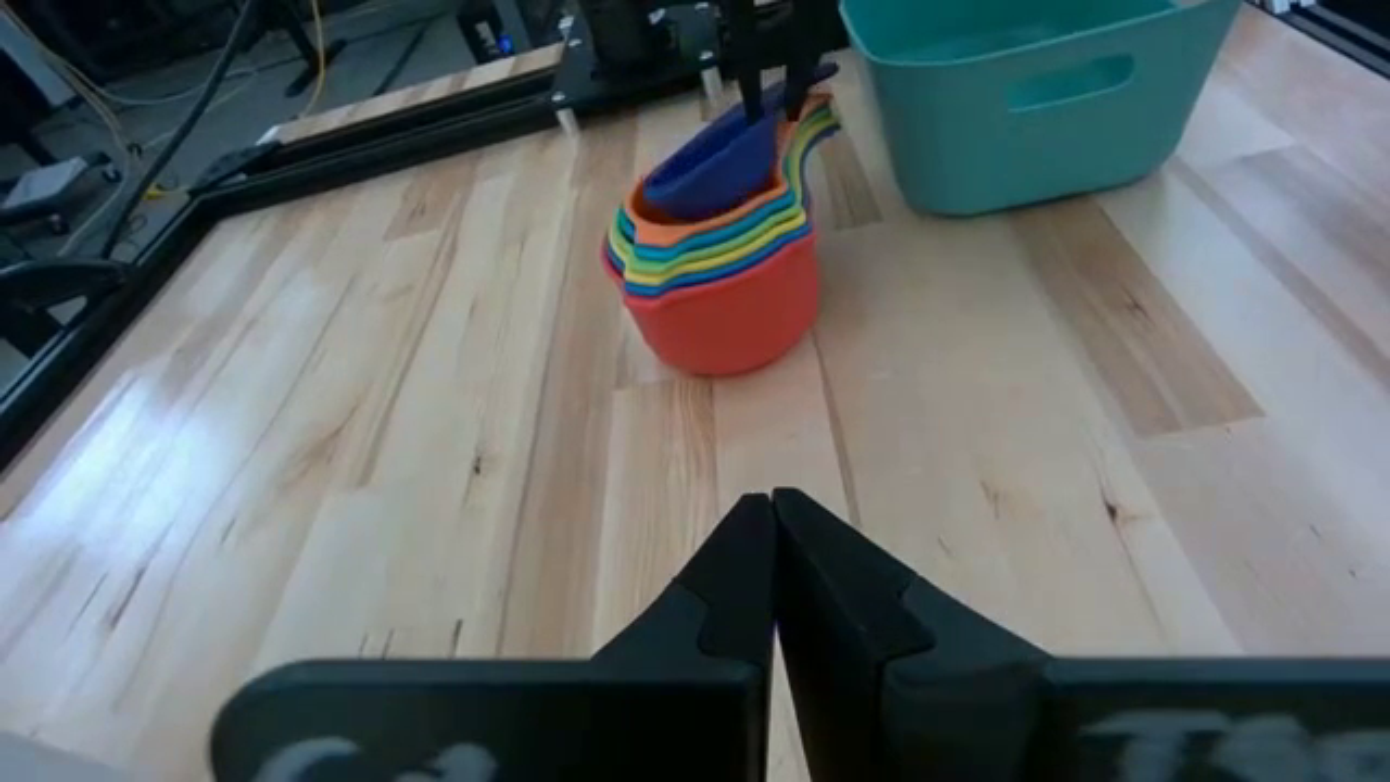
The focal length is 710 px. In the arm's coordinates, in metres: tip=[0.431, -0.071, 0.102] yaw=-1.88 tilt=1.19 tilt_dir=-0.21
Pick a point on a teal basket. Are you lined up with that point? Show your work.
Teal basket: pixel (1021, 87)
Going straight down, the gripper lands at: (840, 769)
Gap right in the picture ≈ 0.108 m
Gap up in the picture ≈ 0.213 m
Picture right, in the arm's axes = (cos(yaw), sin(yaw)) = (cos(-1.88), sin(-1.88)) = (-0.304, -0.953)
Picture up, in the arm's axes = (-sin(yaw), cos(yaw)) = (0.953, -0.304)
Move = gap right * picture right + gap up * picture up = 0.108 * (-0.304, -0.953) + 0.213 * (0.953, -0.304) = (0.170, -0.168) m
Target = tip + move = (0.431, -0.071) + (0.170, -0.168) = (0.601, -0.239) m
Distance to move = sqrt(0.170^2 + (-0.168)^2) = 0.239 m
Lined up (within 0.02 m)? 0.239 >= 0.02, so no
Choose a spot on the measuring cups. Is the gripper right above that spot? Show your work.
Measuring cups: pixel (717, 259)
Going straight down, the gripper lands at: (840, 769)
Gap right in the picture ≈ -0.015 m
Gap up in the picture ≈ 0.145 m
Picture right, in the arm's axes = (cos(yaw), sin(yaw)) = (cos(-1.88), sin(-1.88)) = (-0.304, -0.953)
Picture up, in the arm's axes = (-sin(yaw), cos(yaw)) = (0.953, -0.304)
Move = gap right * picture right + gap up * picture up = -0.015 * (-0.304, -0.953) + 0.145 * (0.953, -0.304) = (0.143, -0.030) m
Target = tip + move = (0.431, -0.071) + (0.143, -0.030) = (0.574, -0.101) m
Distance to move = sqrt(0.143^2 + (-0.030)^2) = 0.146 m
Lined up (within 0.02 m)? 0.146 >= 0.02, so no
